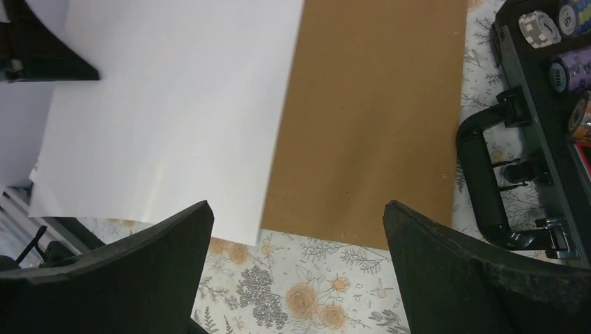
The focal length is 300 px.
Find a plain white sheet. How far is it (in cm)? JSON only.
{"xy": [159, 140], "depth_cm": 44.7}
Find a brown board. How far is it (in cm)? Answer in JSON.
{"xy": [366, 152], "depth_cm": 36.6}
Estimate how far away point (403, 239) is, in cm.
12.1
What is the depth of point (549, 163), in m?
0.255
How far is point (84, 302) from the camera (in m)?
0.062
